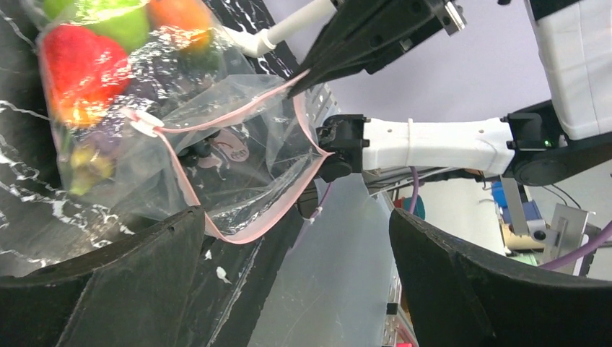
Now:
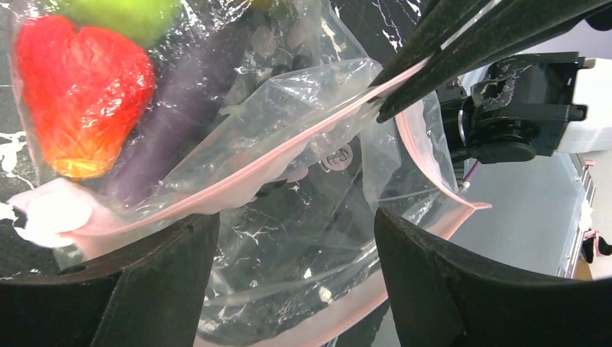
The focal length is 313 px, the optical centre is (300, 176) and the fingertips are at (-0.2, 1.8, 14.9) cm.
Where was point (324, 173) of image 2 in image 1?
[235, 162]
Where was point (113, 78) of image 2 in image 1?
[111, 67]
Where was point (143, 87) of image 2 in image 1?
[125, 77]
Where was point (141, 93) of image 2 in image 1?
[126, 80]
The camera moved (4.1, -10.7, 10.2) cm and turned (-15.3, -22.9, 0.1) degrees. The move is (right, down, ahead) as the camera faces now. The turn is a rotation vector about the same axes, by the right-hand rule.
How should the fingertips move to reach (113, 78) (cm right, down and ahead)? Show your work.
Same point in image 1: (111, 67)
Lens distortion: small
Corrected for the turn = (111, 67) rotated by (15.3, 22.9, -0.1) degrees = (242, -14)
Disparity in x = 242 − 113 = 129 px
Pixels from centre = 242 − 300 = -58 px
Depth = (focal length × move right − pixels from centre × move ahead) ÷ disparity = (313 × 4.1 − (-58) × 10.2) ÷ 129 = (1283.3 − (-591.6)) ÷ 129 = 1874.9 ÷ 129 = 14.5 cm
Right of the camera = (x − centre x) × depth ÷ focal length = (113 − 300) × 14.5 ÷ 313 = -8.7 cm
Down from the camera = (y − centre y) × depth ÷ focal length = (78 − 176) × 14.5 ÷ 313 = -4.5 cm
Offset = (right, down, depth) − fingertips = (-8.7, -4.5, 14.5) − (-0.2, 1.8, 14.9) = (-8.5, -6.3, -0.4) cm
Between the fingers? no
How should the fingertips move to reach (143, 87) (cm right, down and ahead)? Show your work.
Same point in image 1: (125, 77)
Lens distortion: small
Corrected for the turn = (125, 77) rotated by (15.3, 22.9, -0.1) degrees = (255, -5)
Disparity in x = 255 − 143 = 112 px
Pixels from centre = 255 − 300 = -45 px
Depth = (focal length × move right − pixels from centre × move ahead) ÷ disparity = (313 × 4.1 − (-45) × 10.2) ÷ 112 = (1283.3 − (-459)) ÷ 112 = 1742.3 ÷ 112 = 15.6 cm
Right of the camera = (x − centre x) × depth ÷ focal length = (143 − 300) × 15.6 ÷ 313 = -7.8 cm
Down from the camera = (y − centre y) × depth ÷ focal length = (87 − 176) × 15.6 ÷ 313 = -4.4 cm
Offset = (right, down, depth) − fingertips = (-7.8, -4.4, 15.6) − (-0.2, 1.8, 14.9) = (-7.6, -6.2, 0.7) cm
Between the fingers? no
